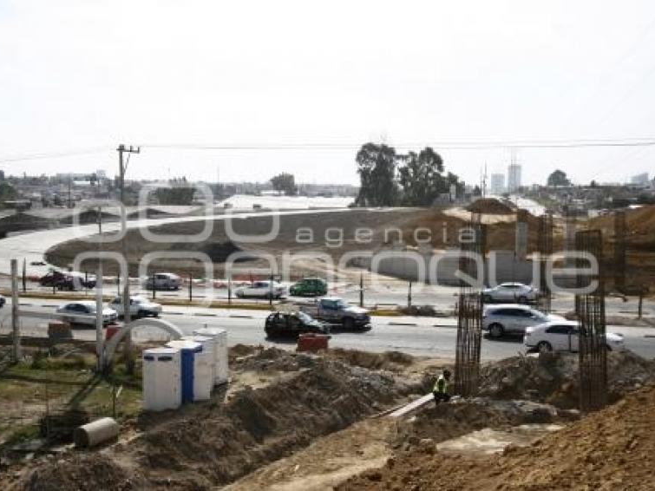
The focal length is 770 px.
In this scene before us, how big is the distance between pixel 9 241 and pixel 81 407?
2085 inches

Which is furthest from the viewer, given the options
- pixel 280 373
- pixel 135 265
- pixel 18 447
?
pixel 135 265

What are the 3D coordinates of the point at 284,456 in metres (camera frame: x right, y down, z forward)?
(-0.95, 4.71, 17.10)

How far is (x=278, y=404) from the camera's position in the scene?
61.1 feet

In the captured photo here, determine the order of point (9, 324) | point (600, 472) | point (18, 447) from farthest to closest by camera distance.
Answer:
point (9, 324) > point (18, 447) > point (600, 472)

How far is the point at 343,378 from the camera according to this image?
20.6 meters

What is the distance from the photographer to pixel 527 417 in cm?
1914

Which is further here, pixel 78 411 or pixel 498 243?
pixel 498 243

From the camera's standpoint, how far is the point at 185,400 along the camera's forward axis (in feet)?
60.2

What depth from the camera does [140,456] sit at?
49.3ft

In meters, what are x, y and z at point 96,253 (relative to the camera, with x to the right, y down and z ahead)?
(-18.45, 0.66, 61.11)

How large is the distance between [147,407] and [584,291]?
1223cm

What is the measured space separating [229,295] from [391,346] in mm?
13342

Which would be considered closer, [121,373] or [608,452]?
[608,452]

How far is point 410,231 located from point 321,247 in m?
8.84

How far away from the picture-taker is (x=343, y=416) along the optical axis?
63.4ft

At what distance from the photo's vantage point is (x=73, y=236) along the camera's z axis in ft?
226

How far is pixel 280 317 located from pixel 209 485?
1471 centimetres

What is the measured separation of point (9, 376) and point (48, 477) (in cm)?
945

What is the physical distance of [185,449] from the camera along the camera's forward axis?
51.5 ft

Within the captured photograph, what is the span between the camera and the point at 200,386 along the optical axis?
60.7 ft

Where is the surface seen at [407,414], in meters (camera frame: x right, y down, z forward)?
(2.01, 4.26, 19.39)
